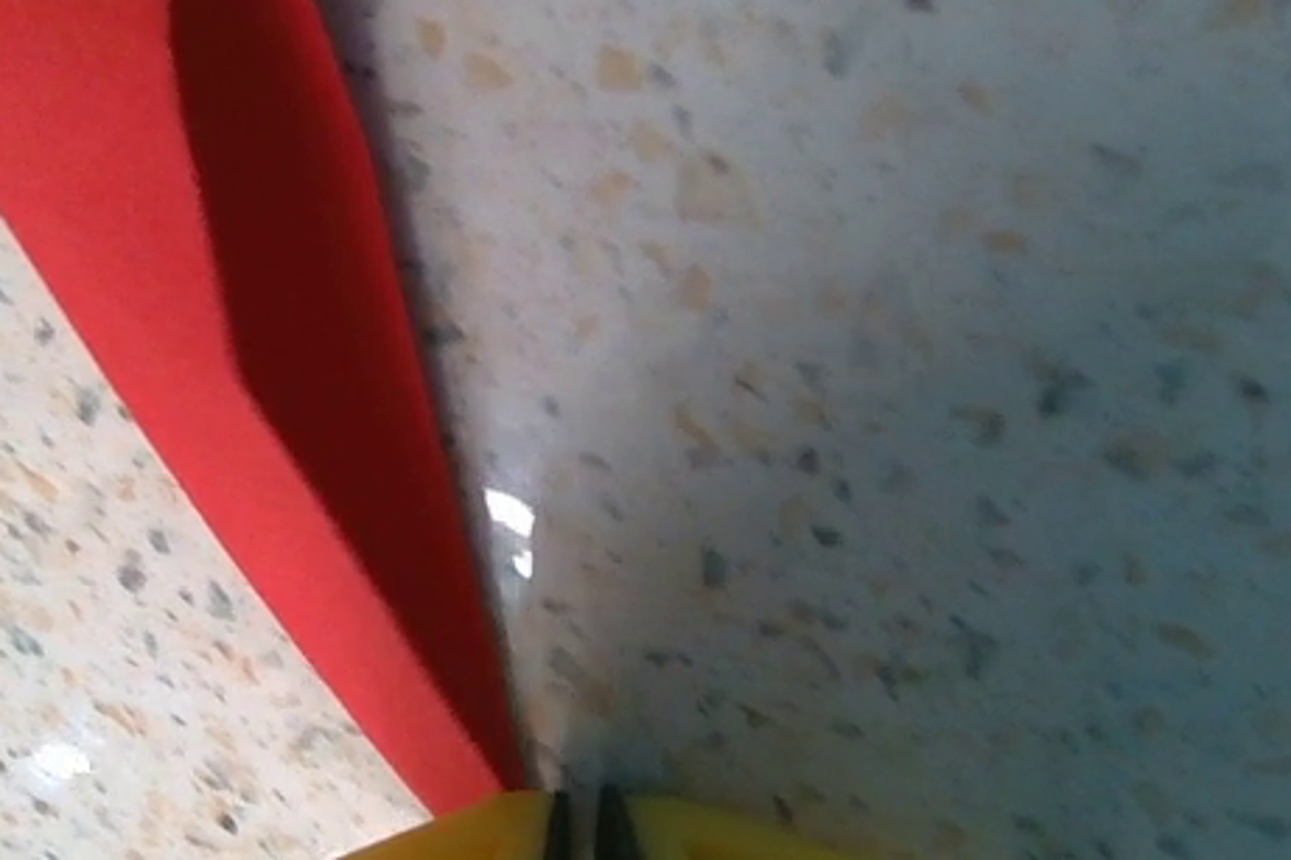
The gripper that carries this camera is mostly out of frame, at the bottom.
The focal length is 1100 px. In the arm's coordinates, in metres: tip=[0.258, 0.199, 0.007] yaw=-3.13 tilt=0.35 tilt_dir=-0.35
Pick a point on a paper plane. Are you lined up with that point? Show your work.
Paper plane: pixel (96, 96)
Where the gripper would land: (591, 847)
Error right in the picture ≈ -0.038 m
Error up in the picture ≈ 0.061 m
Picture right, in the arm's axes = (cos(yaw), sin(yaw)) = (cos(-3.13), sin(-3.13)) = (-1.000, -0.012)
Picture up, in the arm's axes = (-sin(yaw), cos(yaw)) = (0.012, -1.000)
Move = error right * picture right + error up * picture up = -0.038 * (-1.000, -0.012) + 0.061 * (0.012, -1.000) = (0.039, -0.061) m
New position = tip + move = (0.258, 0.199) + (0.039, -0.061) = (0.297, 0.138) m
Length of the move = sqrt(0.039^2 + (-0.061)^2) = 0.072 m
Lined up (within 0.02 m)? 0.072 >= 0.02, so no
